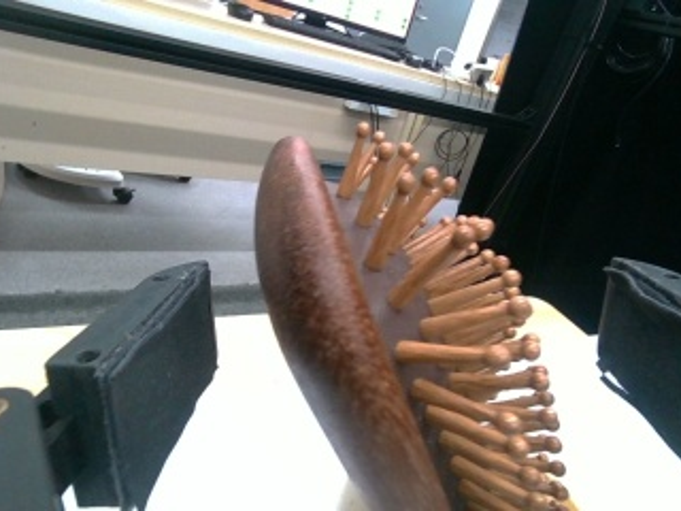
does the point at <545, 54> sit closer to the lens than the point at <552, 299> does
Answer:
yes
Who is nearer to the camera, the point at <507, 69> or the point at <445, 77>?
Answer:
the point at <507, 69>
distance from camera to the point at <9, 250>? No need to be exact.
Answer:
134 cm
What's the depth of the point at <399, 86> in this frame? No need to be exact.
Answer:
135 cm
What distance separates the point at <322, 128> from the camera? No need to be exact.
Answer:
137 cm
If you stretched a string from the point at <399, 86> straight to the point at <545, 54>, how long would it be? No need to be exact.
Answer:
40 cm
